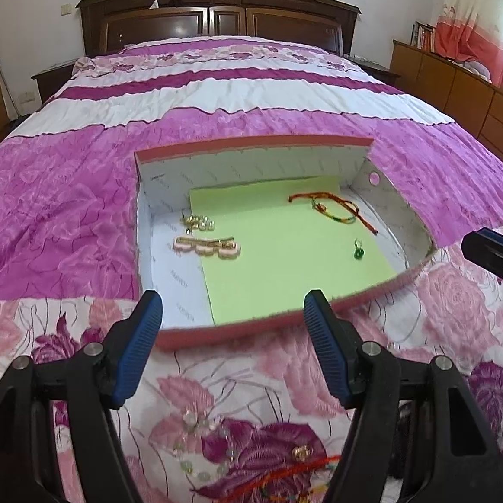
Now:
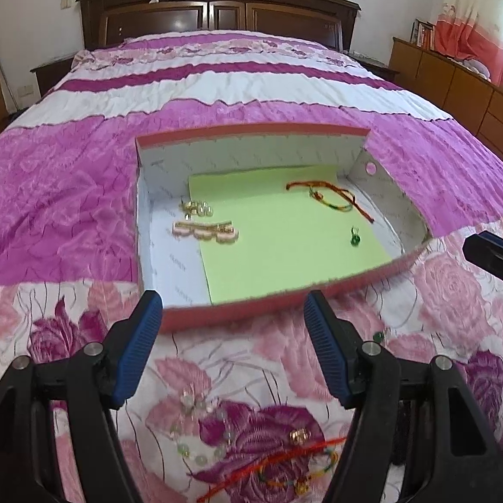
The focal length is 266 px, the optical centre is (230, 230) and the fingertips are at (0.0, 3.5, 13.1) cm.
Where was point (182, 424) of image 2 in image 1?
[185, 441]
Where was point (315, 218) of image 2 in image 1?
[317, 231]
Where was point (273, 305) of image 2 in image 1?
[275, 323]
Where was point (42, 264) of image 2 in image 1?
[43, 279]
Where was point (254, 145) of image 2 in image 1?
[256, 157]
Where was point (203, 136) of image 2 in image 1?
[204, 149]
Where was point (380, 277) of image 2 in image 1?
[384, 291]
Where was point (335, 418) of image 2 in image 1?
[337, 434]
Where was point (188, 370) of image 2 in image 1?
[191, 388]
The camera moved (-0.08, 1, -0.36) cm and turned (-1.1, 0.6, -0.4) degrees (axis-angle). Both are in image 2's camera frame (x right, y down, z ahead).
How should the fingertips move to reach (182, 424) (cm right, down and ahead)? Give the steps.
Same point in image 1: (185, 441)
Lens distortion: too large to triangulate
Estimated depth ≈ 14.5 cm
Right of the camera ≈ -3.3 cm
Down from the camera ≈ 13.3 cm
Offset = (right, down, depth) - fingertips = (-3.3, 13.3, 14.5) - (0.0, 3.5, 13.1) = (-3.3, 9.8, 1.4) cm
If I closed now, would that point be between the fingertips? no
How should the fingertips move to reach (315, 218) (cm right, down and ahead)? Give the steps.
Same point in image 1: (317, 231)
Lens distortion: small
Corrected for the turn = (317, 231) rotated by (1.1, -0.6, 0.4) degrees = (314, 226)
Disparity in y = 226 - 218 = 8 px, too small to triangulate
Estimated depth ≈ 28.6 cm
Right of the camera ≈ 9.4 cm
Down from the camera ≈ -1.4 cm
Offset = (right, down, depth) - fingertips = (9.4, -1.4, 28.6) - (0.0, 3.5, 13.1) = (9.4, -4.9, 15.5) cm
If I closed now, would that point be between the fingertips? no
